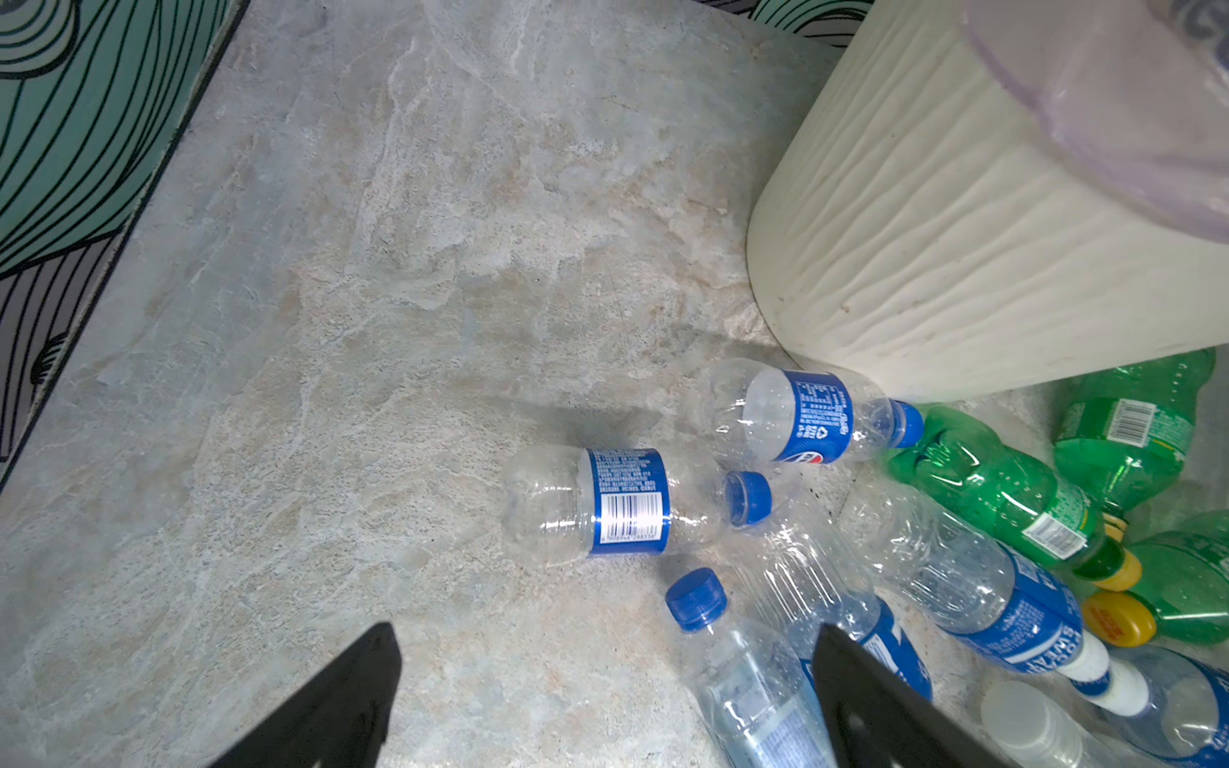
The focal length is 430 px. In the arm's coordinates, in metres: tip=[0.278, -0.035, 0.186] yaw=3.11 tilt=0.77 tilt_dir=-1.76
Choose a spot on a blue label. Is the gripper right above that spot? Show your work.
Blue label: pixel (629, 473)
Spot straight below the gripper: (556, 573)
Offset right in the picture ~ 0.034 m
Offset up in the picture ~ 0.050 m
Picture right, in the arm's axes = (cos(yaw), sin(yaw)) = (cos(3.11), sin(3.11)) = (-1.000, 0.032)
Picture up, in the arm's axes = (-sin(yaw), cos(yaw)) = (-0.032, -1.000)
Move = offset right * picture right + offset up * picture up = 0.034 * (-1.000, 0.032) + 0.050 * (-0.032, -1.000) = (-0.036, -0.049) m
Target = tip + move = (0.278, -0.035) + (-0.036, -0.049) = (0.242, -0.084) m
Length of the move = sqrt((-0.036)**2 + (-0.049)**2) = 0.061 m
Lined up (within 0.02 m)? 0.061 >= 0.02, so no
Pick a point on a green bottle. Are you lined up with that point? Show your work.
Green bottle: pixel (988, 481)
Spot straight below the gripper: (556, 573)
Offset right in the picture ~ 0.266 m
Offset up in the picture ~ 0.048 m
Picture right, in the arm's axes = (cos(yaw), sin(yaw)) = (cos(3.11), sin(3.11)) = (-1.000, 0.032)
Picture up, in the arm's axes = (-sin(yaw), cos(yaw)) = (-0.032, -1.000)
Move = offset right * picture right + offset up * picture up = 0.266 * (-1.000, 0.032) + 0.048 * (-0.032, -1.000) = (-0.268, -0.039) m
Target = tip + move = (0.278, -0.035) + (-0.268, -0.039) = (0.010, -0.074) m
Length of the move = sqrt((-0.268)**2 + (-0.039)**2) = 0.271 m
Lined up (within 0.02 m)? 0.271 >= 0.02, so no
